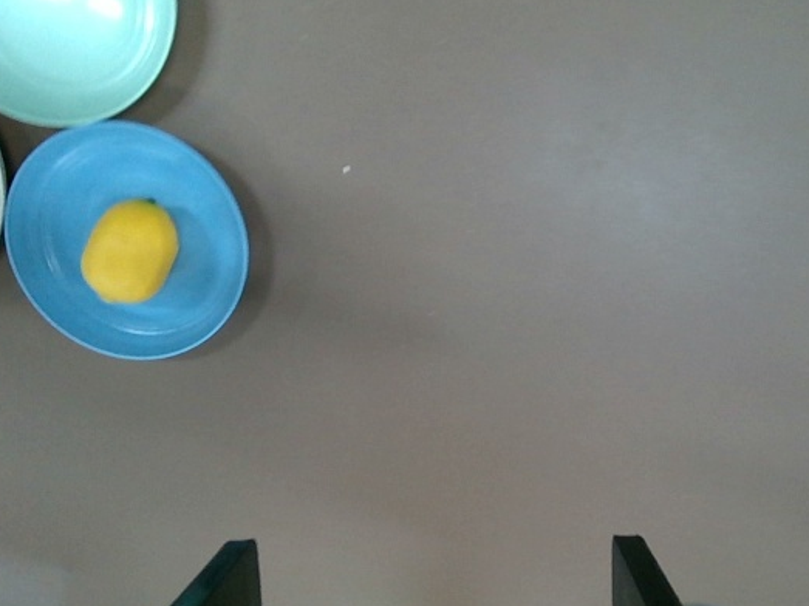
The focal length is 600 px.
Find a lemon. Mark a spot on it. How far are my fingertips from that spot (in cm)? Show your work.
Where the fingertips would meet: pixel (436, 548), depth: about 16.4 cm
Lemon: pixel (130, 252), depth: about 46.4 cm
Forward = object depth - fingertip depth = 46.4 - 16.4 = 30.0 cm
Right of the fingertips: about -25.9 cm
Down from the fingertips: about -12.0 cm
Total distance = sqrt(forward^2 + right^2 + down^2) = sqrt(30.0^2 + (-25.9)^2 + (-12.0)^2) = 41.4 cm
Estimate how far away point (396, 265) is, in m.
0.531
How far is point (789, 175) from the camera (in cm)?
52.0
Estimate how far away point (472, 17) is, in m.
0.480
